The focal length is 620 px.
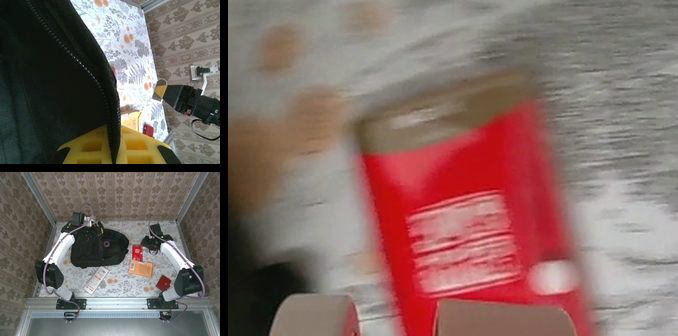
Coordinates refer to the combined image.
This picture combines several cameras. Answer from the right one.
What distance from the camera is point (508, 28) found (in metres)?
0.251

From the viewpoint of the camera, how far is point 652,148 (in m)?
0.232

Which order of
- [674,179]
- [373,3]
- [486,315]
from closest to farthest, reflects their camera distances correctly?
[486,315]
[674,179]
[373,3]

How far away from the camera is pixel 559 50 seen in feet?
0.802

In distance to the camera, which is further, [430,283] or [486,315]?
[430,283]

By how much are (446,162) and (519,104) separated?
0.119 ft

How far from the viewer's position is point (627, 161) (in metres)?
0.234

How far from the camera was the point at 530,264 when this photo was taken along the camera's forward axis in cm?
23.3

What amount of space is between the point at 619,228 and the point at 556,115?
0.049 metres

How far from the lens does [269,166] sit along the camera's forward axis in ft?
0.920

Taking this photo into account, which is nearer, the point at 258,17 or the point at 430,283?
the point at 430,283

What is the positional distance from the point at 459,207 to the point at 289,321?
17.3cm

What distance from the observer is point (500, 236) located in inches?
9.31

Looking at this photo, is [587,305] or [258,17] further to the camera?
[258,17]

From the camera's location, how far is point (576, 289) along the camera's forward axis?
0.231 meters

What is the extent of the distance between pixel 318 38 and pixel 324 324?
0.225 metres

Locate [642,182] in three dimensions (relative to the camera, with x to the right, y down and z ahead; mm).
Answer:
(70, 6, 232)

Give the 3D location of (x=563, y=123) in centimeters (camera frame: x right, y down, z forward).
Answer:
(4.2, -1.7, 24.2)

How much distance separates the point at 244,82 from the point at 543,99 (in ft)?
0.460

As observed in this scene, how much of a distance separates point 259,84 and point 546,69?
13.2 centimetres

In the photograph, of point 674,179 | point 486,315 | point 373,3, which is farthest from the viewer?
point 373,3

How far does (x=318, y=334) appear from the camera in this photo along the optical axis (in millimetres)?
69

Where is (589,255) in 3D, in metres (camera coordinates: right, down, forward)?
(0.051, 0.033, 0.235)
